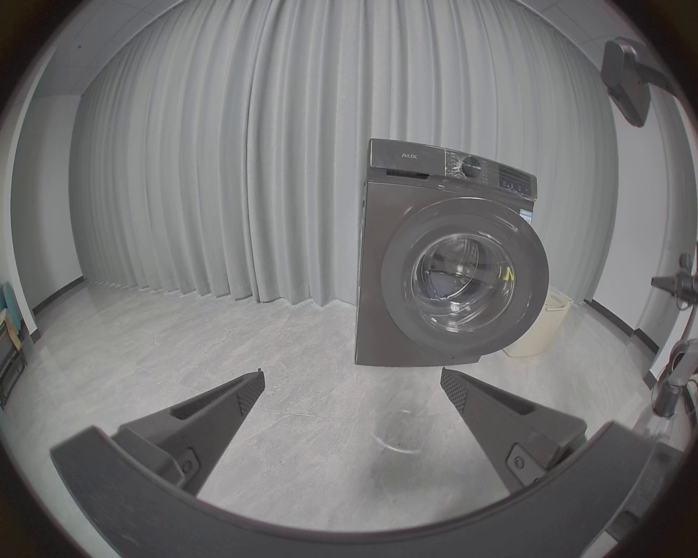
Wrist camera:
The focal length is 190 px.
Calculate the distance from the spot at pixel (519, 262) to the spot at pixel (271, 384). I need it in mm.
925

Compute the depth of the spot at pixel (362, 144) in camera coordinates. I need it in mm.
847

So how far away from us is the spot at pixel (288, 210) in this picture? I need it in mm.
989

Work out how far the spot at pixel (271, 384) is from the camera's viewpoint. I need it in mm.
667

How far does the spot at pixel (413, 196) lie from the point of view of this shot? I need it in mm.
492

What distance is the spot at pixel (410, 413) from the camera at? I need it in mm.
573

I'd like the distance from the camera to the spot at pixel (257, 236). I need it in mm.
1040

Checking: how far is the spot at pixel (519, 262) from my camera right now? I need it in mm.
380

